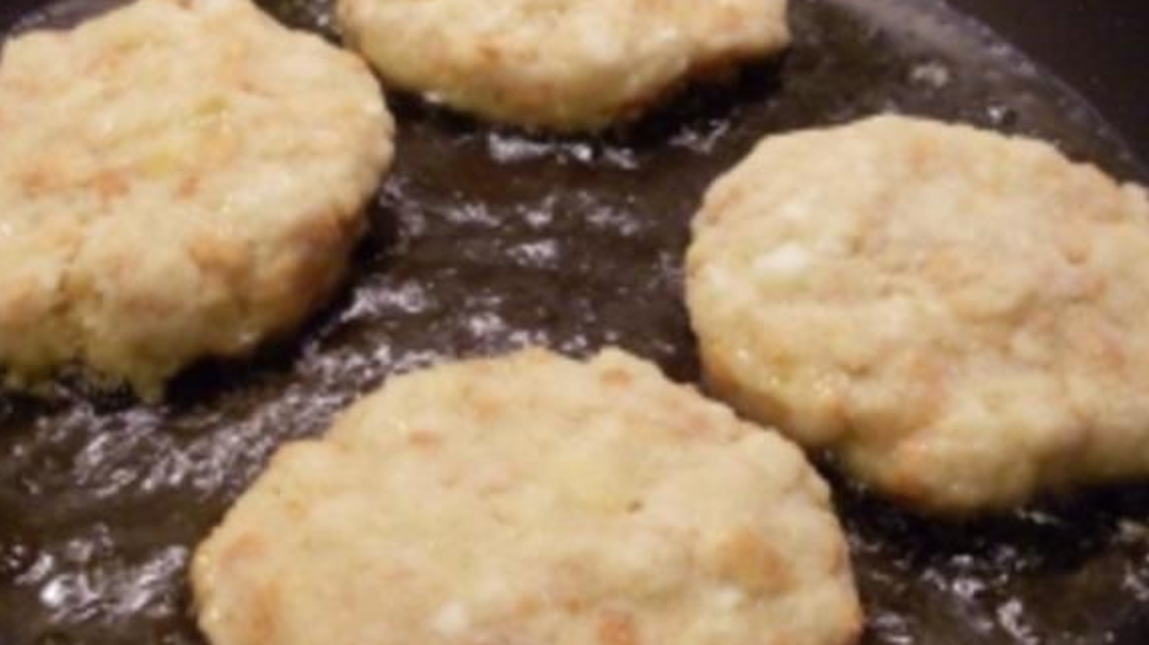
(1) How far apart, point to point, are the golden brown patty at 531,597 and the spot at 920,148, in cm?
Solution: 12.9
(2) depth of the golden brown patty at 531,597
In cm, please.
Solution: 39.7
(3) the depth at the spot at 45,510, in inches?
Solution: 17.2
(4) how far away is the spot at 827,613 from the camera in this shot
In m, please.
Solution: 0.405
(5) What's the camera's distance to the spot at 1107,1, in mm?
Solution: 533
